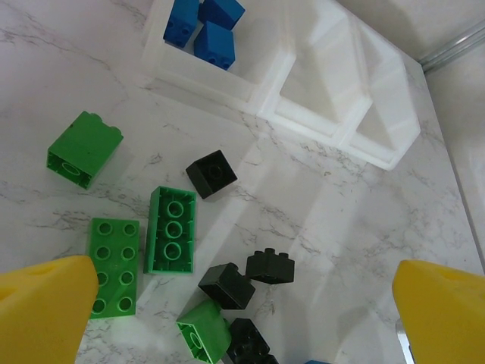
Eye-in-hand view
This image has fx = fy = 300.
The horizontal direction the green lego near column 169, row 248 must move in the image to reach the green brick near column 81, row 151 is left.
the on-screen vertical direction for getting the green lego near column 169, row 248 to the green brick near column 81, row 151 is up
